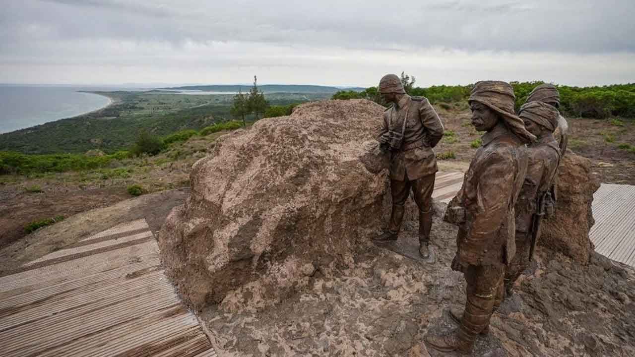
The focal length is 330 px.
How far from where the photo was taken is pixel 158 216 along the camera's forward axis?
754cm

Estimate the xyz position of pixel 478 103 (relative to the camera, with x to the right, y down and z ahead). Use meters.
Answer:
(1.23, -0.57, 2.48)

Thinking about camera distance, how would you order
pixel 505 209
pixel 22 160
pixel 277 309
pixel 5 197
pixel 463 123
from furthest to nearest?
1. pixel 463 123
2. pixel 22 160
3. pixel 5 197
4. pixel 277 309
5. pixel 505 209

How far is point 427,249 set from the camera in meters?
4.58

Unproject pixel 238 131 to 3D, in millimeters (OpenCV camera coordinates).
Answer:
(-1484, -894, 6164)

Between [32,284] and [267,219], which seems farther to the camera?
[32,284]

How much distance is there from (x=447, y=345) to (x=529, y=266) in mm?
2137

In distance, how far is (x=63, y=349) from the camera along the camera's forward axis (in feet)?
12.3

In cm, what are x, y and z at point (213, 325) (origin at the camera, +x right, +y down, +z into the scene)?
(-126, 176, 393)

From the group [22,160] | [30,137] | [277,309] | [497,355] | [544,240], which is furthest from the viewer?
[30,137]

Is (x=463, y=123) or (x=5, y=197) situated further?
(x=463, y=123)

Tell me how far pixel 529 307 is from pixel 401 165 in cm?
227

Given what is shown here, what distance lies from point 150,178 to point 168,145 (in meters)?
14.6

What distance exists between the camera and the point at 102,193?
385 inches

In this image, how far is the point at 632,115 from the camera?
2128 centimetres

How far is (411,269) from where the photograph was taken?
4355 mm

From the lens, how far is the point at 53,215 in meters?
7.97

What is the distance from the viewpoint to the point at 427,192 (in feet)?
14.0

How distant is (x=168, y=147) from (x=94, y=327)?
23541mm

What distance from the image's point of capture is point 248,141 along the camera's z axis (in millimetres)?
5008

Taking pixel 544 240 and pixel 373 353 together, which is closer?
pixel 373 353

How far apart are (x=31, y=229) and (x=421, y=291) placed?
8201 millimetres

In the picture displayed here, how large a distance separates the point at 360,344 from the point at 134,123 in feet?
236
